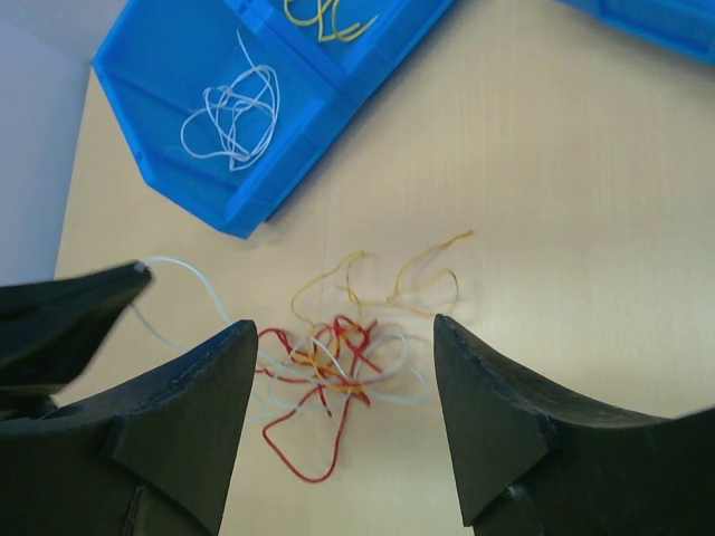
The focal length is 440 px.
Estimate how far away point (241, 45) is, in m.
0.477
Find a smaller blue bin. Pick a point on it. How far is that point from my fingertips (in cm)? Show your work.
Where the fingertips would meet: pixel (344, 328), depth: about 14.9 cm
Smaller blue bin: pixel (168, 49), depth: about 45.3 cm
Ahead = object depth - fingertip depth = 45.3 - 14.9 = 30.4 cm
Right of the fingertips: about -19.4 cm
Down from the fingertips: about -24.9 cm
Straight-line distance = sqrt(ahead^2 + right^2 + down^2) = sqrt(30.4^2 + (-19.4)^2 + (-24.9)^2) = 43.8 cm
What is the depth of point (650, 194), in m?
0.254
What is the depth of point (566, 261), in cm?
27.3
